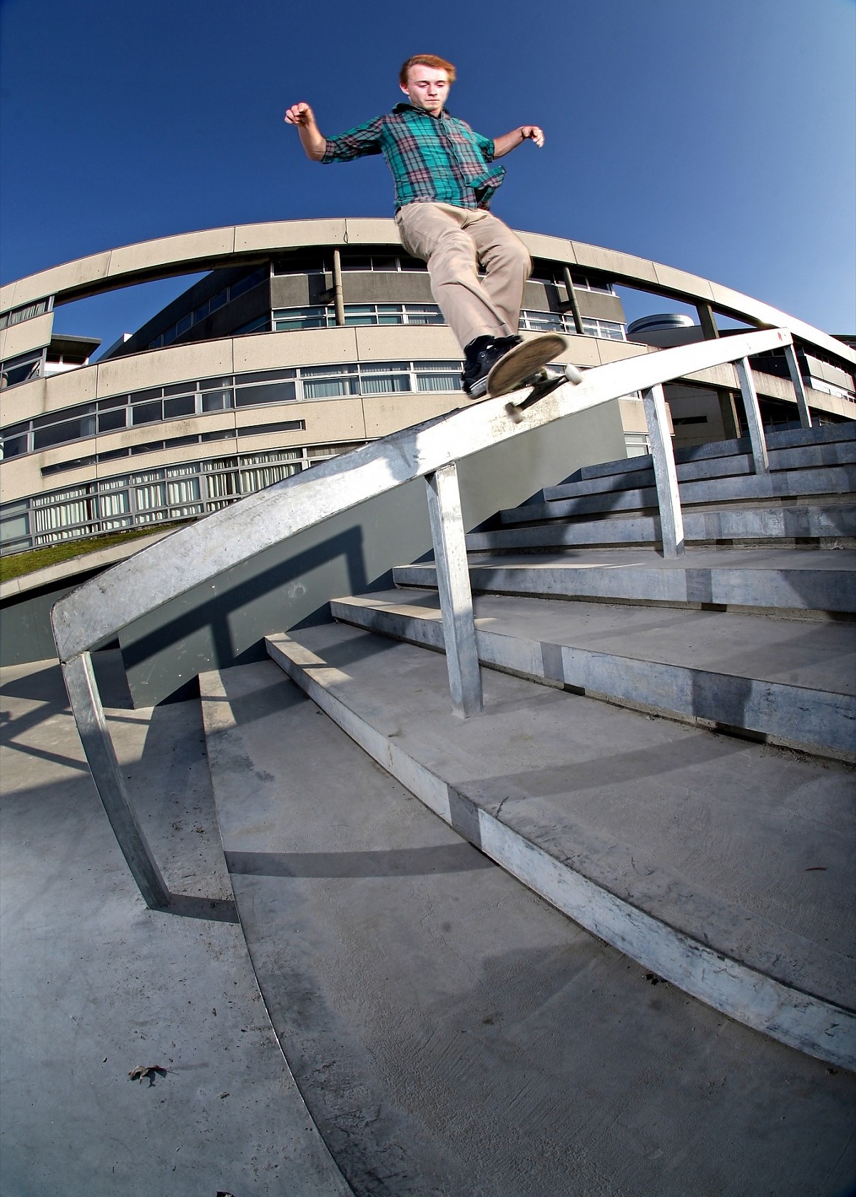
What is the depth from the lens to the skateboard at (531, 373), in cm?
160.1
